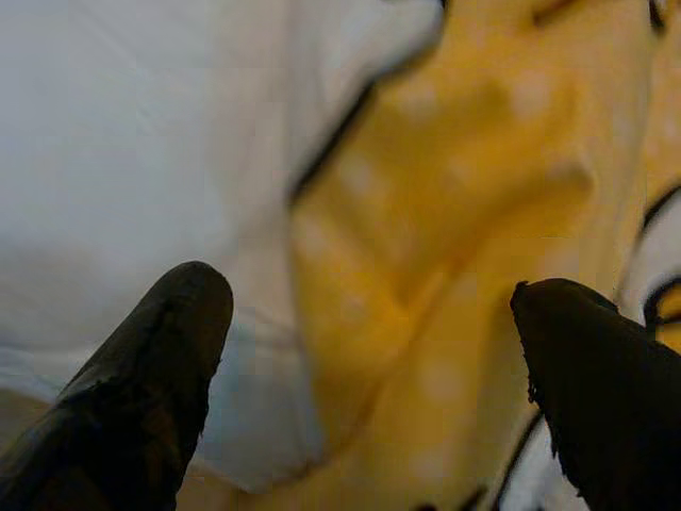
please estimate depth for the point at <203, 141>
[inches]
~6.4 inches

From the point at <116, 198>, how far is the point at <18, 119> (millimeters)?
~41 millimeters

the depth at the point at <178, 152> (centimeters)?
~16.0 centimeters

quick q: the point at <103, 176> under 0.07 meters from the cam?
nope

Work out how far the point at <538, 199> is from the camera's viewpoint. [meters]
~0.108 meters

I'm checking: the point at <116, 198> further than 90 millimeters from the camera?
yep

